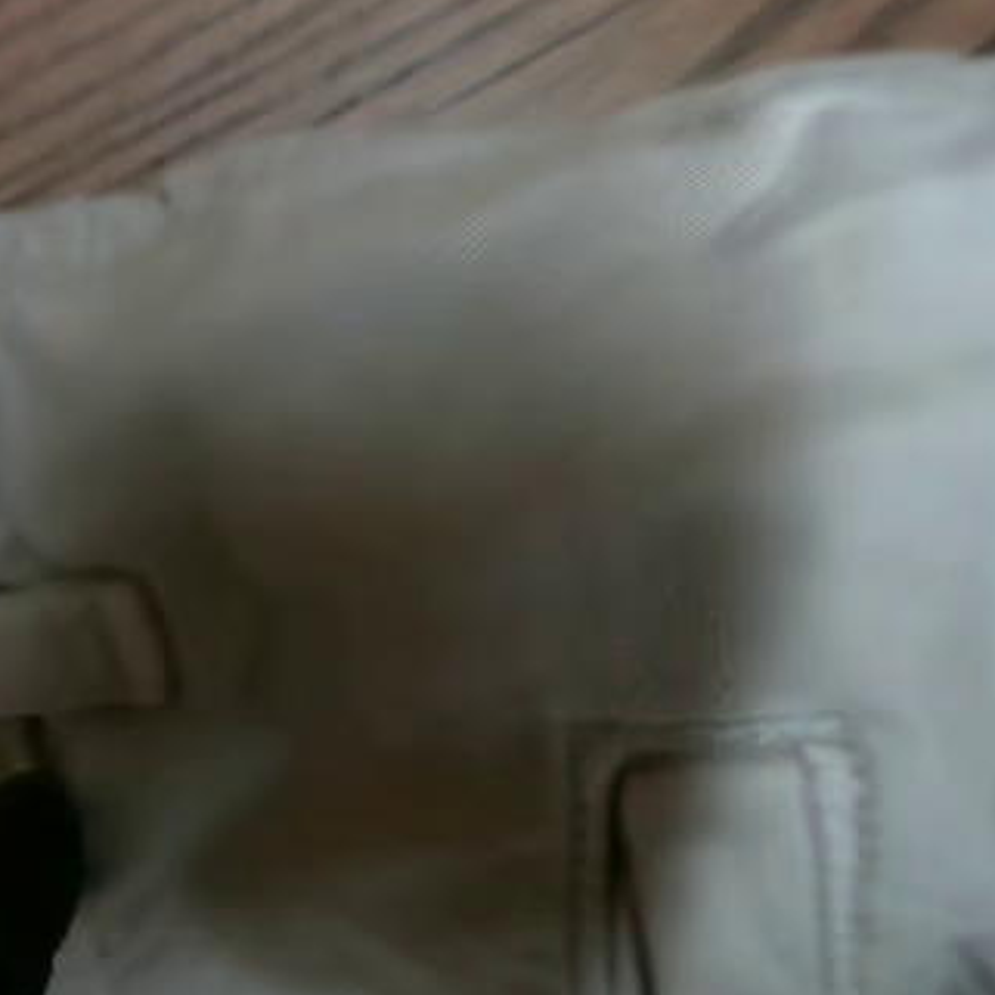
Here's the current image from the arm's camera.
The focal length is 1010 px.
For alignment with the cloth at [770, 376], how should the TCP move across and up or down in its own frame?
Go 2.4 centimeters right and 3.3 centimeters up.
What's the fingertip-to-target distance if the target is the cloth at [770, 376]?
5.4 centimeters, roughly.
